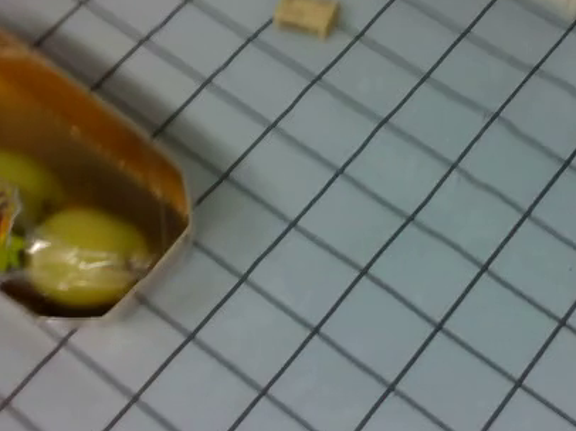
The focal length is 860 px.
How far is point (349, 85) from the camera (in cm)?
49.2
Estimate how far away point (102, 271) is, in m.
0.399
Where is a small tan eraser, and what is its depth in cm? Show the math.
Location: (302, 10)
Edges: (277, 5), (335, 19)
Size in pixels = sqrt((335 - 277)**2 + (19 - 5)**2) = 60 px
Actual size ~ 3.5 cm
Depth = focal length * actual size / size in pixels = 860 * 3.5 / 60 = 50.2 cm
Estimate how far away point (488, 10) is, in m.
0.515
